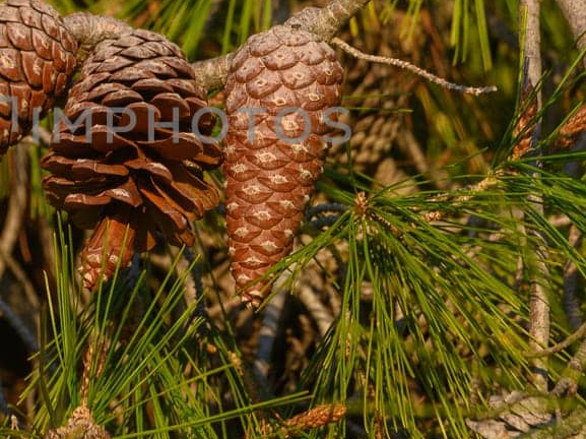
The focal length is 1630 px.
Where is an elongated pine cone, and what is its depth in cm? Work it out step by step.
Position in the image: (273, 146)
Edges: (251, 303), (293, 29)
Span in the image = √((293 - 251)² + (303 - 29)²) = 277 px
Real span ≈ 8.2 cm
Distance = focal length × real span / span in the image = 1630 × 8.2 / 277 = 48.3 cm
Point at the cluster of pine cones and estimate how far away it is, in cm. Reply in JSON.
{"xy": [122, 130], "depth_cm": 48.1}
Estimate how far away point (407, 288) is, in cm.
48.8
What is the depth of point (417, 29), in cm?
70.4
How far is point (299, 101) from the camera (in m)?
0.485
